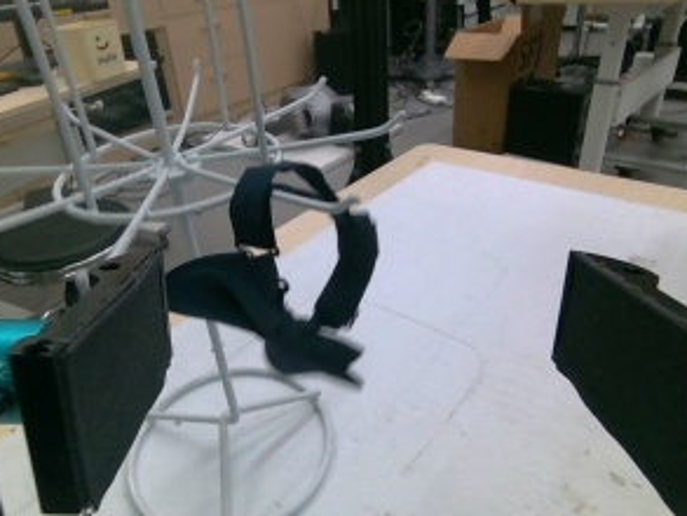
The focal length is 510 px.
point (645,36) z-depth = 264.2 cm.
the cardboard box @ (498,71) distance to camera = 213.9 cm.
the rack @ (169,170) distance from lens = 22.1 cm.
